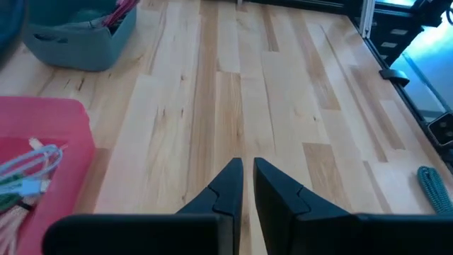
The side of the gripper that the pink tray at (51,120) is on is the left.
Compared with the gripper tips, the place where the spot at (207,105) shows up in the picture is higher.
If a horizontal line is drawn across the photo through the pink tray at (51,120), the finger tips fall below it.
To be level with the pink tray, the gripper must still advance 157 millimeters.
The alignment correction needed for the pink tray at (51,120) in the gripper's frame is 219 millimeters to the left and 25 millimeters down.
